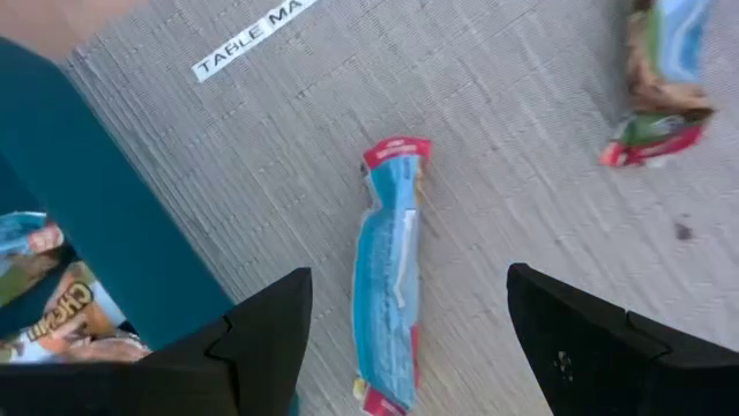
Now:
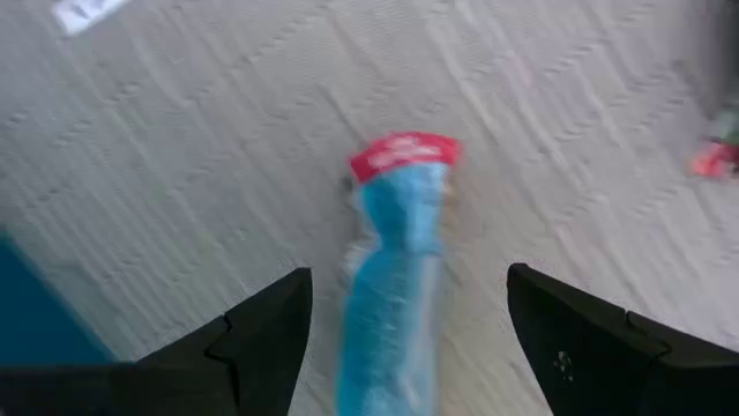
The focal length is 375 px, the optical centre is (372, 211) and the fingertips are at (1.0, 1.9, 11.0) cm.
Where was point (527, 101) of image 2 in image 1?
[482, 114]
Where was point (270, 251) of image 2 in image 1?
[314, 214]
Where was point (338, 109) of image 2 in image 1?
[359, 123]
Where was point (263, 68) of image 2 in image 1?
[312, 98]
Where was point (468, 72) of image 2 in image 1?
[442, 97]
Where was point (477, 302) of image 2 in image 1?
[449, 248]
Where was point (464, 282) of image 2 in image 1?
[440, 235]
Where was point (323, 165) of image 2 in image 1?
[348, 158]
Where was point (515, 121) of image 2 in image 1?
[474, 128]
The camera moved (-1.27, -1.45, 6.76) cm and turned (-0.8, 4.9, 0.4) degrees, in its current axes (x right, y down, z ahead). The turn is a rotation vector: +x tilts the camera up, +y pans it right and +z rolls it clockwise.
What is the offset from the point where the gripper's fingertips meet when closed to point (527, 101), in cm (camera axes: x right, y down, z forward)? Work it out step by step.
Same point in image 1: (482, 114)
Lens distortion: small
Without the rotation = (482, 114) rotated by (0.8, -4.9, -0.4) degrees = (448, 110)
Disparity in x = 448 - 527 = -79 px
Pixels from centre = 448 - 372 = 76 px
Depth = (focal length · move right - pixels from centre · move ahead) / disparity = (375 · (-1.27) - 76 · 6.76) / (-79) = (-476.25 - 513.76) / (-79) = -990.01 / (-79) = 12.5 cm
Right of the camera = (x - centre x) · depth / focal length = (527 - 372) · 12.5 / 375 = 5.2 cm
Down from the camera = (y - centre y) · depth / focal length = (101 - 211) · 12.5 / 375 = -3.7 cm
Offset = (right, down, depth) - fingertips = (5.2, -3.7, 12.5) - (1.0, 1.9, 11.0) = (4.2, -5.6, 1.5) cm
If I closed now, would that point be between the fingertips? no
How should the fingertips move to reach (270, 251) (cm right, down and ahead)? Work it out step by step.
Same point in image 1: (314, 214)
Lens distortion: small
Without the rotation = (314, 214) rotated by (0.8, -4.9, -0.4) degrees = (281, 209)
Disparity in y = 209 - 251 = -42 px
Pixels from centre = 209 - 211 = -2 px
Depth = (focal length · move down - pixels from centre · move ahead) / disparity = (375 · (-1.45) - (-2) · 6.76) / (-42) = (-543.75 - (-13.52)) / (-42) = -530.23 / (-42) = 12.6 cm
Right of the camera = (x - centre x) · depth / focal length = (270 - 372) · 12.6 / 375 = -3.4 cm
Down from the camera = (y - centre y) · depth / focal length = (251 - 211) · 12.6 / 375 = 1.3 cm
Offset = (right, down, depth) - fingertips = (-3.4, 1.3, 12.6) - (1.0, 1.9, 11.0) = (-4.4, -0.6, 1.6) cm
If I closed now, would that point be between the fingertips? no
